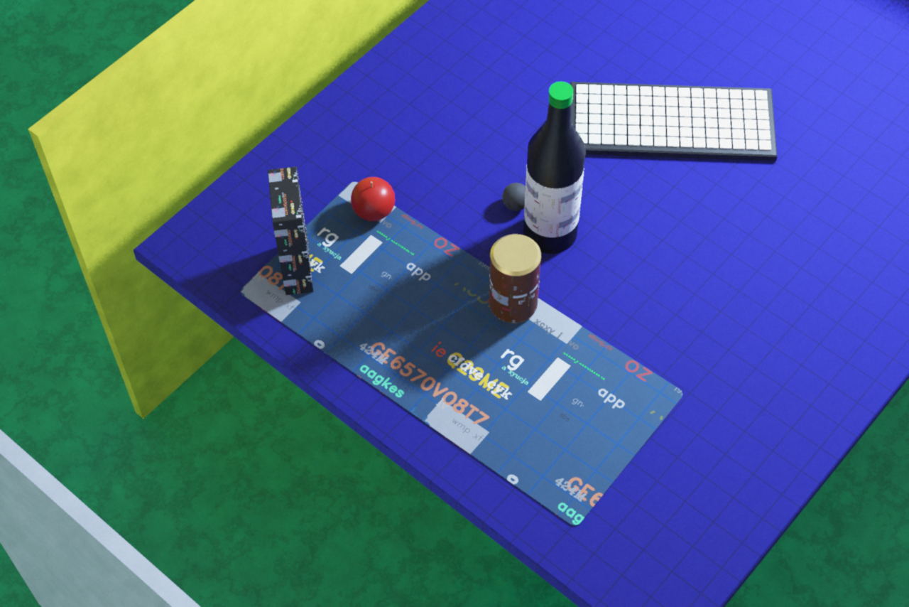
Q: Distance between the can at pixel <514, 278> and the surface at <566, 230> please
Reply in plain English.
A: As the crow flies, the can at pixel <514, 278> to the surface at <566, 230> is 0.16m.
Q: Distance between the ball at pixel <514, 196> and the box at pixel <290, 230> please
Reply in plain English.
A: As the crow flies, the ball at pixel <514, 196> to the box at pixel <290, 230> is 0.35m.
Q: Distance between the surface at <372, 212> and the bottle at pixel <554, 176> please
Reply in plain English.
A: As the crow flies, the surface at <372, 212> to the bottle at pixel <554, 176> is 0.29m.
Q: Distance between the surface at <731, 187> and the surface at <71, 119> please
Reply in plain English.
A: As the crow flies, the surface at <731, 187> to the surface at <71, 119> is 0.93m.
